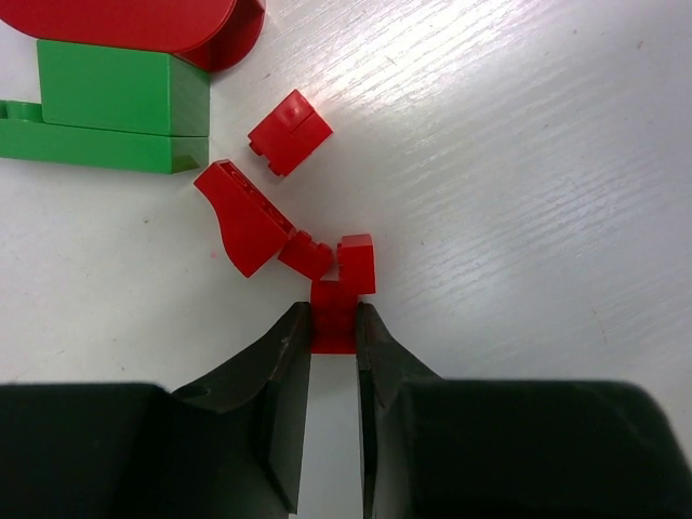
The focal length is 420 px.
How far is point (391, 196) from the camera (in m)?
0.140
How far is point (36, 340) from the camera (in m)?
0.152
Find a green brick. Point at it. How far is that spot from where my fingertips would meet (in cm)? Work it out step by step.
Where the fingertips would meet: at (332, 312), depth ≈ 14.9 cm
Green brick: at (94, 87), depth ≈ 10.1 cm
Forward = object depth − fingertip depth = 10.1 − 14.9 = -4.8 cm
Right of the fingertips ≈ -5.5 cm
Down from the fingertips ≈ -5.9 cm
Straight-line distance = √(forward² + right² + down²) = √((-4.8)² + (-5.5)² + (-5.9)²) = 9.4 cm
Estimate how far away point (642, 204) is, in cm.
14.3
